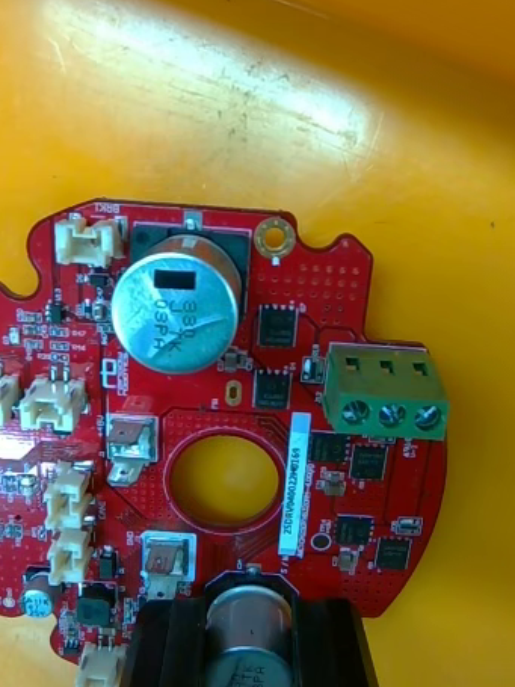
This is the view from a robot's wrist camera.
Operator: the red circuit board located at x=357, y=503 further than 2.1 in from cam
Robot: Yes
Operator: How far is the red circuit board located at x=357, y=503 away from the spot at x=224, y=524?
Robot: Around 1.0 in, point to point.
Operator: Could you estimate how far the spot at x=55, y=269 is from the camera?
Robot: Approximately 3.9 in.
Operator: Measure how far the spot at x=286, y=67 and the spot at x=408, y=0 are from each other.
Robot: Roughly 0.8 in.
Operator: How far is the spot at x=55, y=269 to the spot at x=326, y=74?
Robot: Roughly 2.2 in in a straight line.
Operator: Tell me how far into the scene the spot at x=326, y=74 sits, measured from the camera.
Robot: It's roughly 3.6 in from the lens.
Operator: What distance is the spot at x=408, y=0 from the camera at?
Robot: Approximately 3.5 in.
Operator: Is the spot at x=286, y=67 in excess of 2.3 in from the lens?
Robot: Yes
